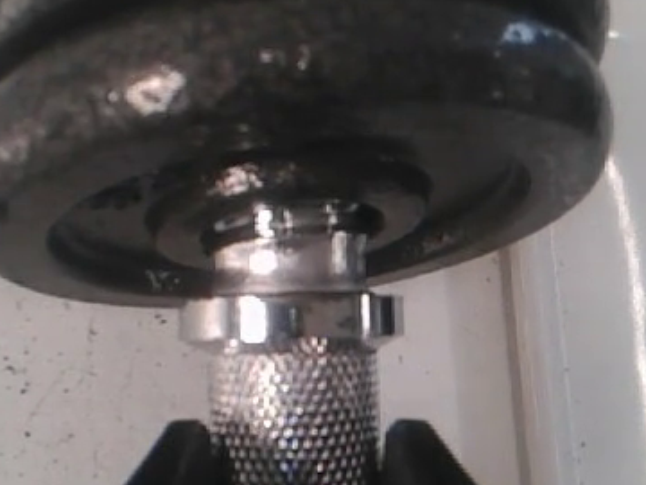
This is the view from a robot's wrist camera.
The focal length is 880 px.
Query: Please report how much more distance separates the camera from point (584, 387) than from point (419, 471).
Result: 125 millimeters.
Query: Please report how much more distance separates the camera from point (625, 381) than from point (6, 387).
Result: 76 millimeters.
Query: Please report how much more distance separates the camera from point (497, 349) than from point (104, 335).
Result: 47 millimeters.
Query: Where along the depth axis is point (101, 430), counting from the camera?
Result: 154 millimeters.
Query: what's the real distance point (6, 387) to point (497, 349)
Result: 109 millimeters.
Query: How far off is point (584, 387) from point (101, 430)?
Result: 119 millimeters.
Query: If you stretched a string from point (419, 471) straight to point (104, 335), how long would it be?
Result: 83 millimeters.
